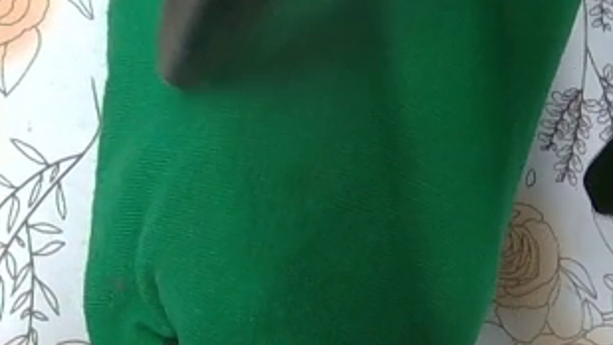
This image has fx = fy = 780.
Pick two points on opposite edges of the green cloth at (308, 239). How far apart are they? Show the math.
Actual span ≈ 6.9 cm
Edge pixels: (96, 195), (494, 279)
Apparent span = √((494 - 96)² + (279 - 195)²) = 407 px
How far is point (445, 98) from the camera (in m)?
0.11
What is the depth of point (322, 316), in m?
0.11
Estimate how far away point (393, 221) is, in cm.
10.9
